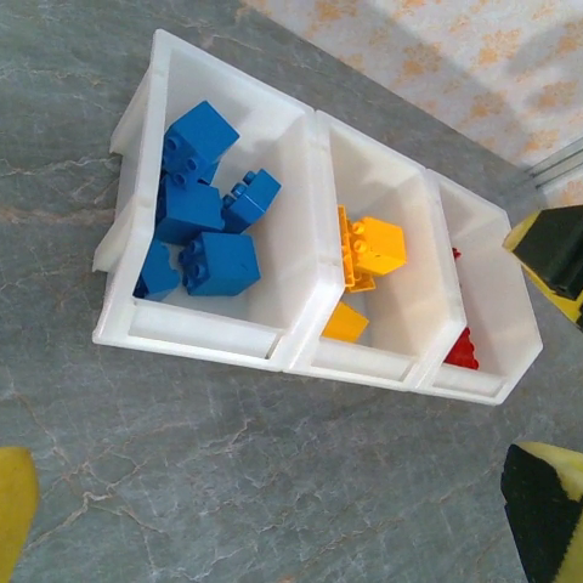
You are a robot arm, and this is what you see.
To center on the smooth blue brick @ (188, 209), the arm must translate left.
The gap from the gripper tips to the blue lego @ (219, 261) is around 0.214m.
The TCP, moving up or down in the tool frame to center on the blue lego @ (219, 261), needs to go 0.041m down.
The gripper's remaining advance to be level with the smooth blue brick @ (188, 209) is 0.224m.
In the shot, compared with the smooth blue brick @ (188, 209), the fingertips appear lower.
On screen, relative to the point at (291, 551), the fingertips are higher.
